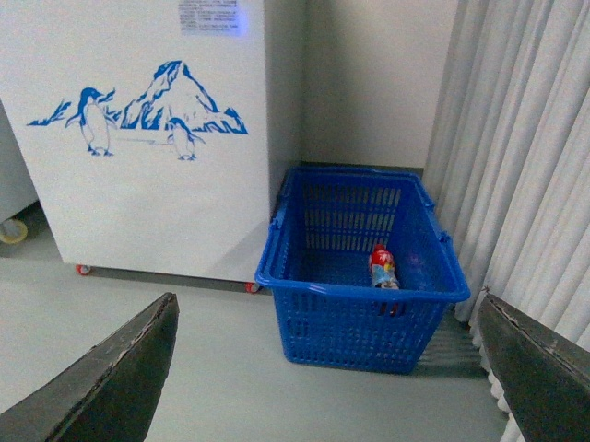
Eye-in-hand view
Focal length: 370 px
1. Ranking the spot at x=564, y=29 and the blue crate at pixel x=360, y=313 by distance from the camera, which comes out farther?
blue crate at pixel x=360, y=313
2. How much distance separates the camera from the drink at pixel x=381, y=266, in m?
0.873
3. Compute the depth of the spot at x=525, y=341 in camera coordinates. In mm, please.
82
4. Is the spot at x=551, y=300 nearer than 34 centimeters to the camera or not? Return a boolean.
False
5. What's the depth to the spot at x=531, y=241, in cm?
57.6
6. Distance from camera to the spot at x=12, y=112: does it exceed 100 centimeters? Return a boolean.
False
